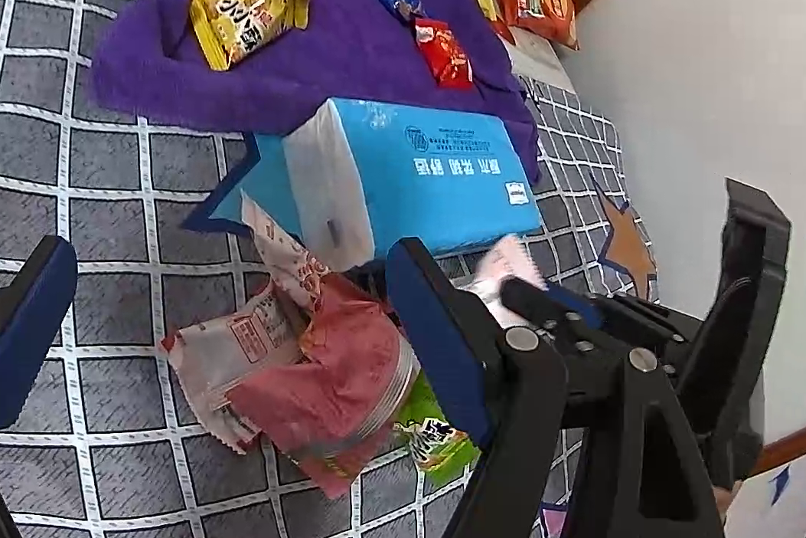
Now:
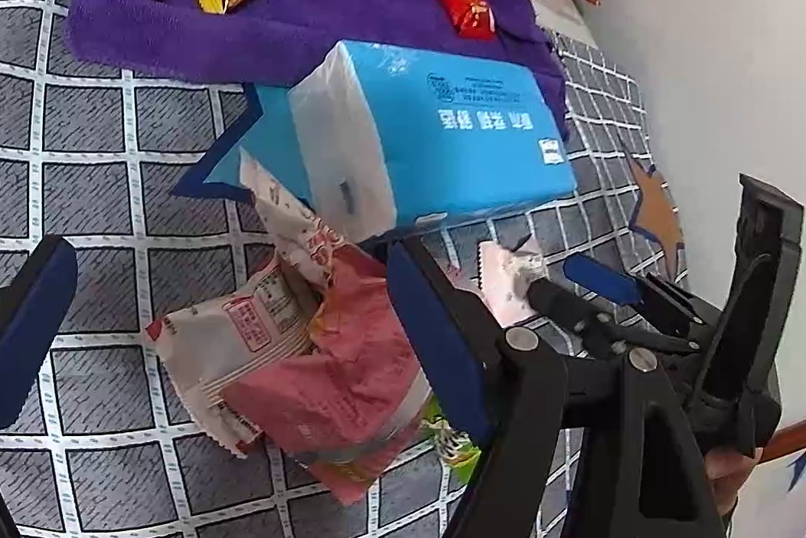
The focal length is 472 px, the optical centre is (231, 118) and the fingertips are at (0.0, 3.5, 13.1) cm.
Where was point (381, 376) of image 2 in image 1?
[361, 382]
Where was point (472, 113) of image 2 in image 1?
[444, 160]
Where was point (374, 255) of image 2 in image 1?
[356, 282]
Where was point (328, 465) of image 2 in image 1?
[317, 460]
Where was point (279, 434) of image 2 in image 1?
[274, 432]
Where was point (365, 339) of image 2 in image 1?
[347, 351]
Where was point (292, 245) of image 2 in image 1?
[285, 274]
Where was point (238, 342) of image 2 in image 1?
[239, 354]
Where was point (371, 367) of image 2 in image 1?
[353, 374]
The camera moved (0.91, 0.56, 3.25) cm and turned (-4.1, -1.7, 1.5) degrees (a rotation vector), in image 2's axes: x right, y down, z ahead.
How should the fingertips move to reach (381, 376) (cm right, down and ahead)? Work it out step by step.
In image 1: (361, 382)
Lens distortion: too large to triangulate
Depth by eye ≈ 13.3 cm
Right of the camera ≈ 5.0 cm
Down from the camera ≈ 8.5 cm
From the fingertips = (right, down, depth) − fingertips = (5.0, 8.5, 13.3) − (0.0, 3.5, 13.1) = (5.0, 5.0, 0.2) cm
Is that point where the fingertips would close? no
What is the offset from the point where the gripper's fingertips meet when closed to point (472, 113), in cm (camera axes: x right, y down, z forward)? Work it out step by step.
In image 1: (444, 160)
Lens distortion: too large to triangulate
Depth by eye ≈ 20.6 cm
Right of the camera ≈ 11.6 cm
Down from the camera ≈ -0.3 cm
From the fingertips = (right, down, depth) − fingertips = (11.6, -0.3, 20.6) − (0.0, 3.5, 13.1) = (11.6, -3.8, 7.5) cm
Is that point where the fingertips would close? no
